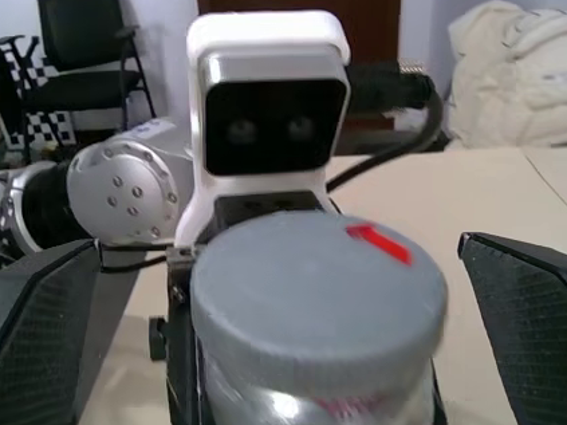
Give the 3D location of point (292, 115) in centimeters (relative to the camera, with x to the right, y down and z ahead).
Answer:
(0.3, -2.9, 15.9)

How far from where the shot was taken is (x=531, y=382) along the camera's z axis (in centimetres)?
8.4

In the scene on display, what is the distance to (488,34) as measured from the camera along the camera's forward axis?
4.246 ft

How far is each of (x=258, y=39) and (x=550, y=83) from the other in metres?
1.049

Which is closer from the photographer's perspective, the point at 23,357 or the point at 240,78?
the point at 23,357

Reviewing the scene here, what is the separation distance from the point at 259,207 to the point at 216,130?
33 millimetres

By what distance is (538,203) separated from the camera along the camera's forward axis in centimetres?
55.5

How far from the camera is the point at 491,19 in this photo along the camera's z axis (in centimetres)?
132.1

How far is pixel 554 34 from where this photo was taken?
1.110m

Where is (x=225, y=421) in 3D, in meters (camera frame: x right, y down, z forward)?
(-0.011, 0.038, 0.096)

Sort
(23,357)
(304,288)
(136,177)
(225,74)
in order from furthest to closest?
(136,177), (225,74), (304,288), (23,357)

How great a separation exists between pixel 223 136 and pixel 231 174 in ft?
0.061

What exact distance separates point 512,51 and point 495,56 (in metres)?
0.067

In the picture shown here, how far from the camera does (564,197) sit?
562mm

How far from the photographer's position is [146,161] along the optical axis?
0.875 feet

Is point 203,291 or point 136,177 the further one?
point 136,177

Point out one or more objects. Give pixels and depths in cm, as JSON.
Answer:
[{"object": "lid", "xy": [317, 280], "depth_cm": 9.3}]

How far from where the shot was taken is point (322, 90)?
15.3 centimetres
